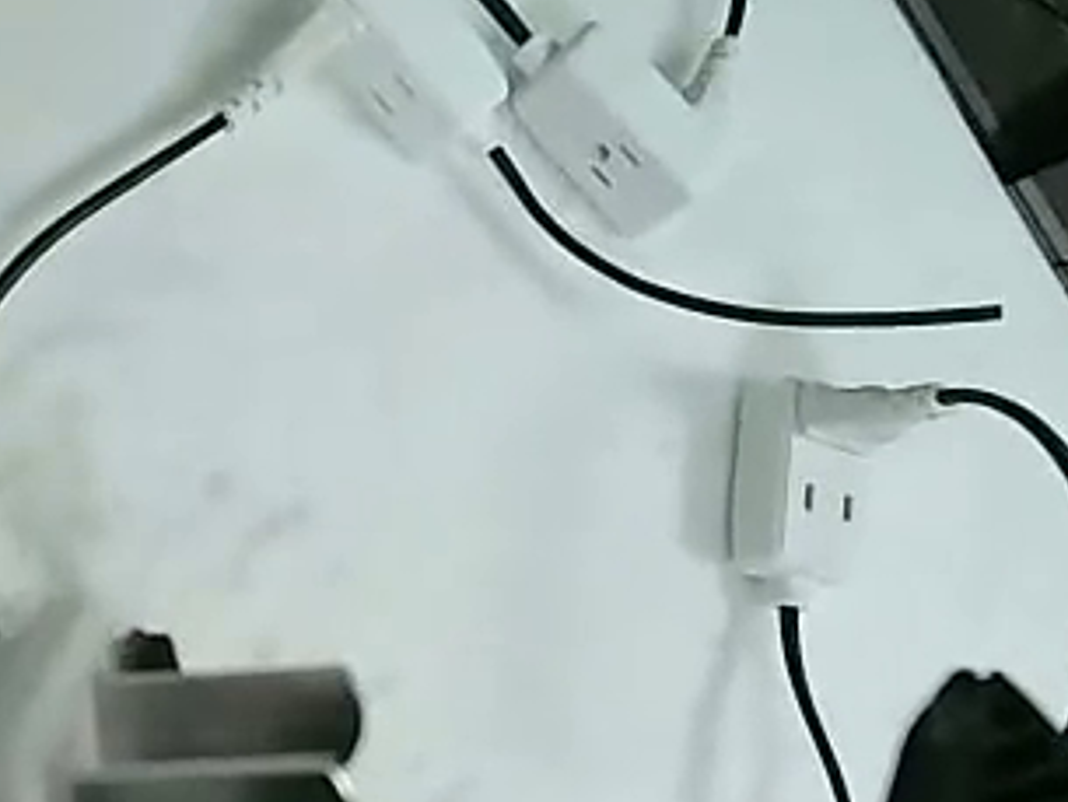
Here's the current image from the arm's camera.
<question>narrower than 1.4 cm, the plug at (x=604, y=110)?</question>
<answer>No.</answer>
<question>Longest side of the plug at (x=604, y=110) — how long?</question>
<answer>5 cm.</answer>
<question>Let me know the depth of the plug at (x=604, y=110).</question>
<answer>39 cm.</answer>
